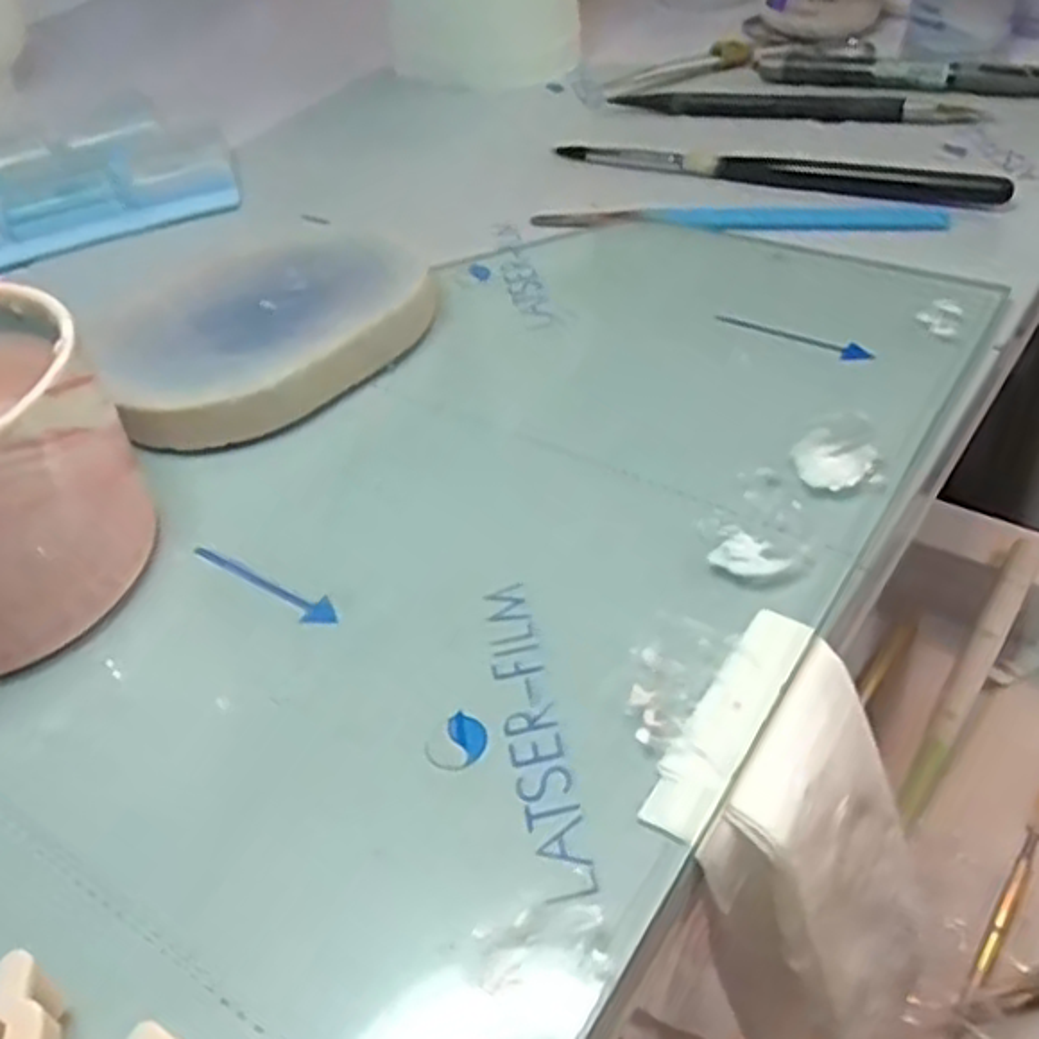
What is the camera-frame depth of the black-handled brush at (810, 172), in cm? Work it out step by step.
Edge pixels: (557, 154), (1013, 192)
Actual size across the line of sight ≈ 16.5 cm
Size in pixels = √((1013 − 557)² + (192 − 154)²) = 458 px
Focal length ≈ 1040 px
Depth = focal length × actual size / size in pixels = 1040 × 16.5 / 458 = 37.5 cm
